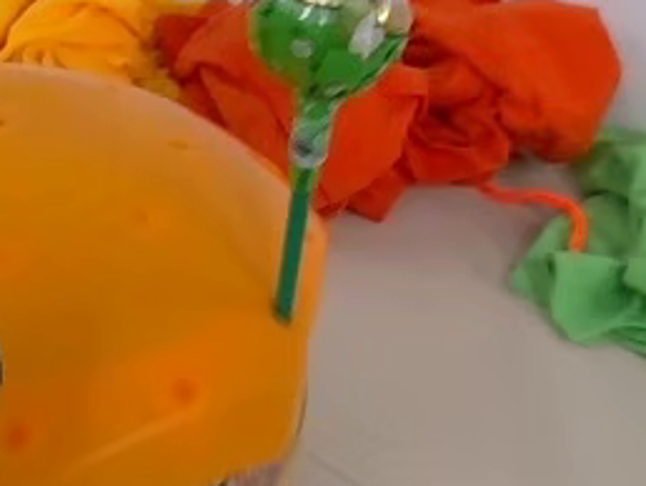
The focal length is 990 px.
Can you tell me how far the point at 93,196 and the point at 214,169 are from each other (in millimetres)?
31

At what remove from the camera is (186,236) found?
19.1 centimetres

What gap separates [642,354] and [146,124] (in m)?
0.386

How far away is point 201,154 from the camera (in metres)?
0.218

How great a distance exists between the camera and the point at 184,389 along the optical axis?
6.70 inches

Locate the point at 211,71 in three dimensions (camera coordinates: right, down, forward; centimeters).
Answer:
(-7.1, -10.7, 61.8)

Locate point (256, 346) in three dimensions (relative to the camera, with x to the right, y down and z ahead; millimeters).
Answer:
(-13, 19, 182)

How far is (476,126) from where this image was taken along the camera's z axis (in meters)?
0.609

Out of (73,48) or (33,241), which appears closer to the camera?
(33,241)

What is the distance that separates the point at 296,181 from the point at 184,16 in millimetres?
553

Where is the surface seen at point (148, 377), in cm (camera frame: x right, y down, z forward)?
(-3.0, 2.3, 16.9)

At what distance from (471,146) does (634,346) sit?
15.8 cm

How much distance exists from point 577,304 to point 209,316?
1.289 ft

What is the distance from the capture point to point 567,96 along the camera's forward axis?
603mm

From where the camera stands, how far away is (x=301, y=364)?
194mm

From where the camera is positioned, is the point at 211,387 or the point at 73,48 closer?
the point at 211,387

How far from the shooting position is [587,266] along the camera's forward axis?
1.775 ft

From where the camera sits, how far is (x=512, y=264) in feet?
1.916

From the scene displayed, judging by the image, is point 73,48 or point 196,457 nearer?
point 196,457

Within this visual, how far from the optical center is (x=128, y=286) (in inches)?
7.02

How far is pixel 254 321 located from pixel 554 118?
45.3 cm
